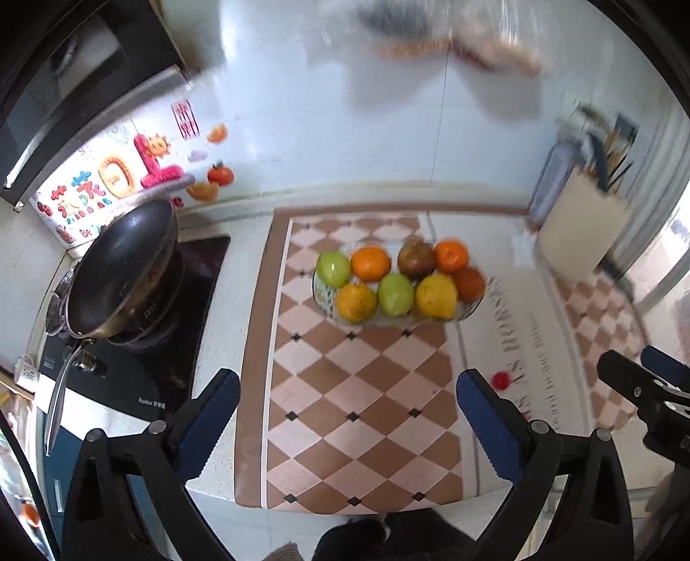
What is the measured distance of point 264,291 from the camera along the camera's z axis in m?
0.449

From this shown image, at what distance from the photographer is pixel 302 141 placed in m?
0.436

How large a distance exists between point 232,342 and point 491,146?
2.029 ft

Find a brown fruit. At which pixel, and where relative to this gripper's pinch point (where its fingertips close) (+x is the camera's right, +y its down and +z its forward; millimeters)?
(415, 260), offset (105, -84, 263)

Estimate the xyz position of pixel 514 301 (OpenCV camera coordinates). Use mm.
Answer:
(299, 16, 406)

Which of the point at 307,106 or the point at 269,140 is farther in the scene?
the point at 269,140

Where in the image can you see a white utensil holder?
(582, 225)

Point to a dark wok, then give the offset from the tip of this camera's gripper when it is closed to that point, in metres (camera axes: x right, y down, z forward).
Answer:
(120, 272), offset (-0.485, -0.079, 0.282)

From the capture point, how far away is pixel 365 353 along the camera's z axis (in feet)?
1.246

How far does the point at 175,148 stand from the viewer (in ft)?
1.310

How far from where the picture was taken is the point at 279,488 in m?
0.276

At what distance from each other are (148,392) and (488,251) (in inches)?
27.28

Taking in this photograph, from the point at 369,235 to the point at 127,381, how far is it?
0.562 metres

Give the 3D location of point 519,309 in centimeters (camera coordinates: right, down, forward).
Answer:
(30.5, 2.9, 39.8)

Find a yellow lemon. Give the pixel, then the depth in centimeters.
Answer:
(436, 296), 35.3 centimeters

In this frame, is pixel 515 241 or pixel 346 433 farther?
pixel 515 241

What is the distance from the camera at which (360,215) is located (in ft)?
1.773

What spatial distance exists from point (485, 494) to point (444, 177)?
58.9 centimetres

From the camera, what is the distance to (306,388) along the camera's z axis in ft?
1.168

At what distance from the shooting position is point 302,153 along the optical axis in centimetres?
45.9

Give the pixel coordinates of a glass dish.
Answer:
[466, 312]

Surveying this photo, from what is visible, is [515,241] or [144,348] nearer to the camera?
[144,348]

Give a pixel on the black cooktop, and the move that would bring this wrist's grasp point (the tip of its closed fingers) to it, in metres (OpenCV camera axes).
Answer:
[129, 367], offset (-0.422, 0.109, 0.239)
